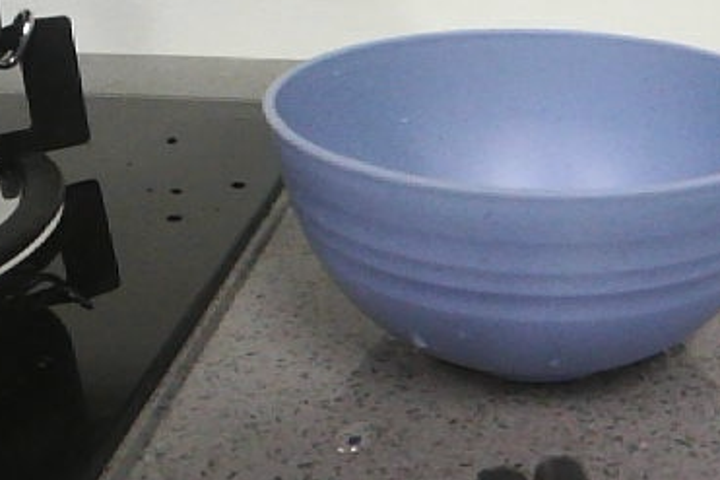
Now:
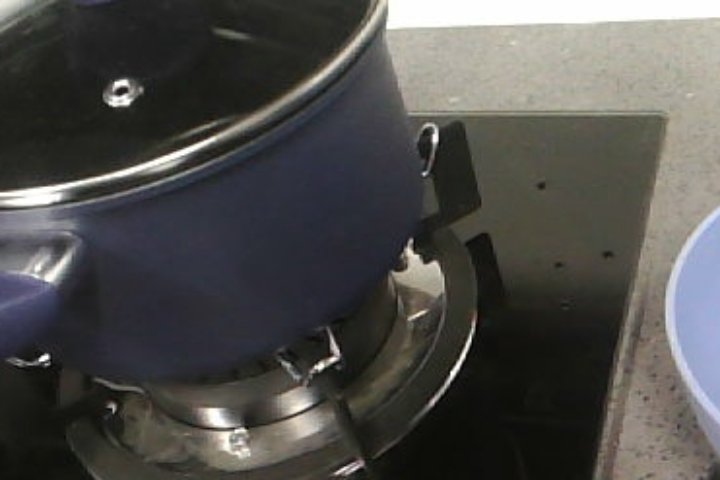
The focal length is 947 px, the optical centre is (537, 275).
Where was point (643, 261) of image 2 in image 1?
[280, 200]
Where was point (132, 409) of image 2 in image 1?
out of view
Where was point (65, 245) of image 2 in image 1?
out of view
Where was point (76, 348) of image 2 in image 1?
out of view
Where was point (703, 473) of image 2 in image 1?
[317, 348]
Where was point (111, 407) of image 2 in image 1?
out of view
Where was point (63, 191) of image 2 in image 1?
out of view
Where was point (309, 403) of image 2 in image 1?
out of view
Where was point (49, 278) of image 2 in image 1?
out of view
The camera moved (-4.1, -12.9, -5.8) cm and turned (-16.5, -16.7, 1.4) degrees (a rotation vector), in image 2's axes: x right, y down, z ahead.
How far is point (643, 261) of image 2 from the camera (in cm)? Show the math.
Match in image 1: (280, 200)
Lens distortion: small
With the camera's turn undone = (280, 200) rotated by (16.5, 16.7, -1.4) degrees = (551, -79)
Disparity in y = -79 - 261 = -340 px
Pixels from centre = -79 - 275 = -354 px
Depth = (focal length · move down - pixels from centre · move ahead) / disparity = (947 · (-12.9) - (-354) · (-5.8)) / (-340) = (-12216.3 - 2053.2) / (-340) = -14269.5 / (-340) = 42.0 cm
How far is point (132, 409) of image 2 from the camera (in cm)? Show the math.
Match in image 1: out of view, so can't triangulate
Depth by eye ≈ 38.1 cm
